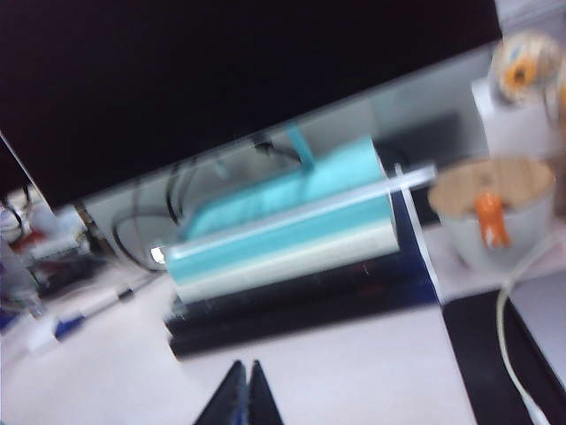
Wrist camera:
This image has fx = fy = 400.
Query: Report the depth value at the surface at column 331, row 190.
Result: 446 millimetres
Query: Quick check: how far is the surface at column 389, row 341 from the surface at column 30, row 345?
Result: 546 millimetres
Query: Which one is deeper in the image, the surface at column 53, row 343 or the surface at column 503, row 123?
Result: The surface at column 53, row 343
Query: Where along the depth axis is the surface at column 389, row 341, counting from the camera?
Result: 366 millimetres
Query: Which one is closer up, the surface at column 440, row 181 or the surface at column 250, row 220?
Result: The surface at column 440, row 181
Query: For the log: distance between the surface at column 331, row 190 and the surface at column 503, row 123?
Result: 182 millimetres
Query: What distance separates the surface at column 30, row 345 from the camera?
Result: 610 millimetres
